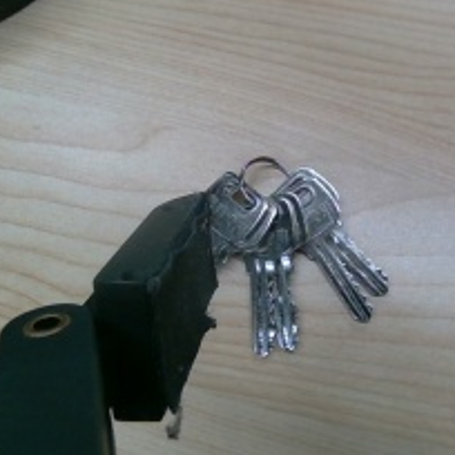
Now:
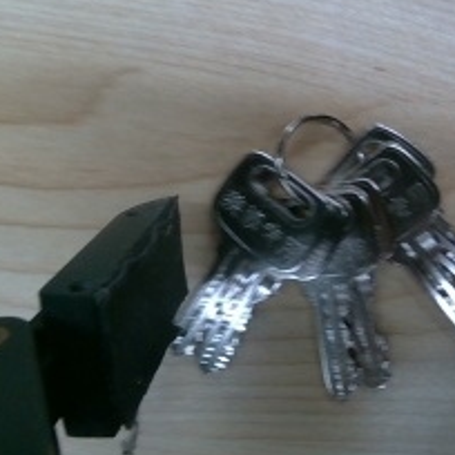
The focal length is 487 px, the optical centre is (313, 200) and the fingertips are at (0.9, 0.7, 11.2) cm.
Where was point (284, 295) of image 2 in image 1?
[231, 271]
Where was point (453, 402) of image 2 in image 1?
[346, 375]
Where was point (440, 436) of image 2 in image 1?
[336, 404]
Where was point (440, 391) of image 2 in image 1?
[336, 364]
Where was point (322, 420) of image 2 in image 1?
[245, 376]
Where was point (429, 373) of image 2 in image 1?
[328, 347]
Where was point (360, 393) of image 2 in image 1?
[276, 356]
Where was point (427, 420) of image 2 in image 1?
[325, 388]
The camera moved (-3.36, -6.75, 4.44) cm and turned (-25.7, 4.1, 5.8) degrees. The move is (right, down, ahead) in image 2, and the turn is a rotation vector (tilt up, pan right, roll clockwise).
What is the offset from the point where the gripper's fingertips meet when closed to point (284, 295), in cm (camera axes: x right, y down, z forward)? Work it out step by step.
Same point in image 1: (231, 271)
Lens distortion: small
Corrected for the turn = (231, 271) rotated by (25.7, -4.1, -5.8) degrees = (187, 58)
Disparity in y = 58 - 295 = -237 px
Pixels from centre = 58 - 200 = -142 px
Depth = (focal length · move down - pixels from centre · move ahead) / disparity = (487 · (-6.75) - (-142) · 4.44) / (-237) = (-3287.25 - (-630.48)) / (-237) = -2656.77 / (-237) = 11.2 cm
Right of the camera = (x - centre x) · depth / focal length = (284 - 313) · 11.2 / 487 = -0.7 cm
Down from the camera = (y - centre y) · depth / focal length = (295 - 200) · 11.2 / 487 = 2.2 cm
Offset = (right, down, depth) - fingertips = (-0.7, 2.2, 11.2) - (0.9, 0.7, 11.2) = (-1.6, 1.5, 0.0) cm
Between the fingers? maybe
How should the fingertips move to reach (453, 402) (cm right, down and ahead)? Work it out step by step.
Same point in image 1: (346, 375)
Lens distortion: small
Corrected for the turn = (346, 375) rotated by (25.7, -4.1, -5.8) degrees = (315, 147)
Disparity in y = 147 - 402 = -255 px
Pixels from centre = 147 - 200 = -53 px
Depth = (focal length · move down - pixels from centre · move ahead) / disparity = (487 · (-6.75) - (-53) · 4.44) / (-255) = (-3287.25 - (-235.32)) / (-255) = -3051.93 / (-255) = 12.0 cm
Right of the camera = (x - centre x) · depth / focal length = (453 - 313) · 12.0 / 487 = 3.4 cm
Down from the camera = (y - centre y) · depth / focal length = (402 - 200) · 12.0 / 487 = 5.0 cm
Offset = (right, down, depth) - fingertips = (3.4, 5.0, 12.0) - (0.9, 0.7, 11.2) = (2.5, 4.3, 0.8) cm
Between the fingers? no
